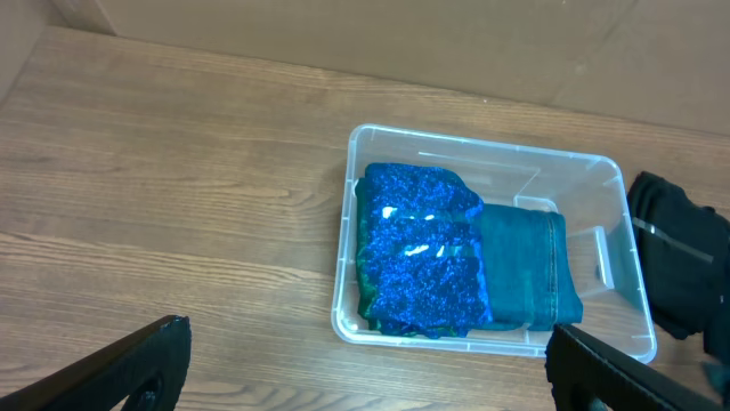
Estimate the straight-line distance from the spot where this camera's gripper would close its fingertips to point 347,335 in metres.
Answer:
0.322

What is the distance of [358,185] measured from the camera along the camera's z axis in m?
0.495

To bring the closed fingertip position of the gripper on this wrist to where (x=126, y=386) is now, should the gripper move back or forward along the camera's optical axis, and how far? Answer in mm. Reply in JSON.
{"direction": "back", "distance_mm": 23}

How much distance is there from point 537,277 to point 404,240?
0.212m

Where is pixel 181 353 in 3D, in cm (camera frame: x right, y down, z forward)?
(-4.7, 3.7, 9.3)

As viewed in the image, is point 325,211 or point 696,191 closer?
point 325,211

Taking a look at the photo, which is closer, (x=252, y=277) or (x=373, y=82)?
(x=252, y=277)

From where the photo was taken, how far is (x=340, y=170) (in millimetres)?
620

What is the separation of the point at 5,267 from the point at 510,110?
848mm

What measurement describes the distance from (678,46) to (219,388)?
85.2 centimetres

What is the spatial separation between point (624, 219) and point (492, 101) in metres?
0.331

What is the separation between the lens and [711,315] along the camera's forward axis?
0.564m

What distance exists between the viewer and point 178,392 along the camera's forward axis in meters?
0.092

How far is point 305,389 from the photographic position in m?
0.496

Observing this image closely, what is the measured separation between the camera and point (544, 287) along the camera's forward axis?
513mm

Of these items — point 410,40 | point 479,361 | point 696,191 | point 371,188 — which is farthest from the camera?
point 696,191

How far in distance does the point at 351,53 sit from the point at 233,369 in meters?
0.536

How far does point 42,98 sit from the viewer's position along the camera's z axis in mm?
603

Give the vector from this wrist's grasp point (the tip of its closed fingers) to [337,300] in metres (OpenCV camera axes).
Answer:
(-0.033, 0.070, 0.315)

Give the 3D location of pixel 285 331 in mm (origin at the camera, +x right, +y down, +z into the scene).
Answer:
(-115, 175, 519)

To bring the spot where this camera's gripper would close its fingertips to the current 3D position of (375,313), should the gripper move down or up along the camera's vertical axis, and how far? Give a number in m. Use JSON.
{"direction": "down", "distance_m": 0.090}

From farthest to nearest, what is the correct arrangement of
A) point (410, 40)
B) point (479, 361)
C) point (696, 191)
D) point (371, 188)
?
point (696, 191) → point (410, 40) → point (479, 361) → point (371, 188)

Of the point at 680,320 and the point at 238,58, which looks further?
the point at 238,58

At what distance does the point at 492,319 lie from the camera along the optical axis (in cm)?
50.4

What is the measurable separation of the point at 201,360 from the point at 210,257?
0.141 meters

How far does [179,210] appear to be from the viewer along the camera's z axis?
0.563m

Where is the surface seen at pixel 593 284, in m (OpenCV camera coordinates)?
(0.327, 0.113, 0.532)
